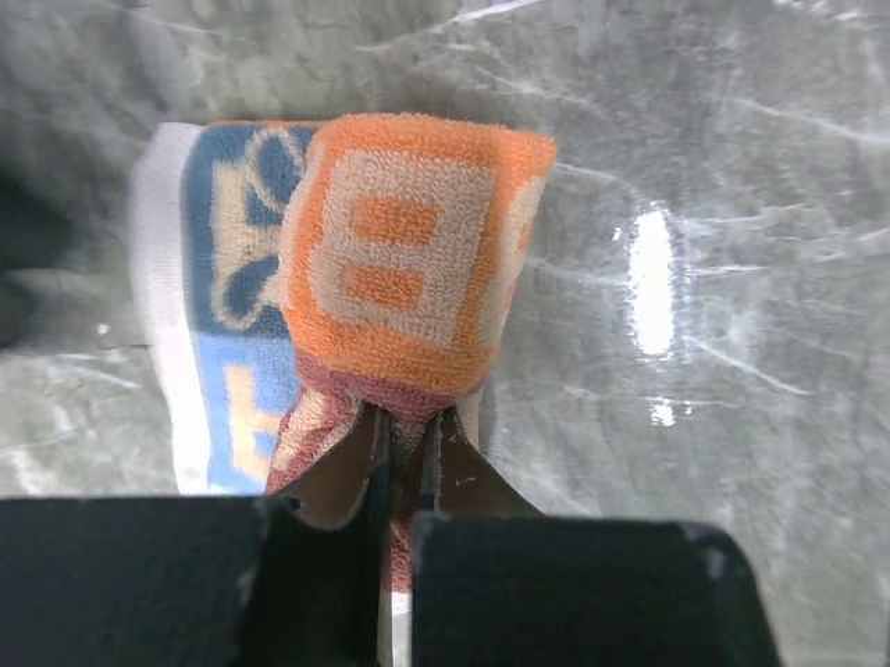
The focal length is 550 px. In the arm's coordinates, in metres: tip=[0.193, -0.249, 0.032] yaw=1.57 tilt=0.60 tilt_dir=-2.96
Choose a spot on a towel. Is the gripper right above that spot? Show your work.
Towel: at (406, 229)
Going straight down, the gripper lands at: (435, 368)
Offset right in the picture ≈ 0.002 m
Offset up in the picture ≈ 0.049 m
Picture right, in the arm's axes = (cos(yaw), sin(yaw)) = (cos(1.57), sin(1.57)) = (0.001, 1.000)
Picture up, in the arm's axes = (-sin(yaw), cos(yaw)) = (-1.000, 0.001)
Move = offset right × picture right + offset up × picture up = 0.002 × (0.001, 1.000) + 0.049 × (-1.000, 0.001) = (-0.049, 0.002) m
Goal = tip + move = (0.193, -0.249) + (-0.049, 0.002) = (0.144, -0.247) m
Distance to move = √((-0.049)² + 0.002²) = 0.049 m
Lined up (within 0.02 m)? 0.049 ≥ 0.02, so no
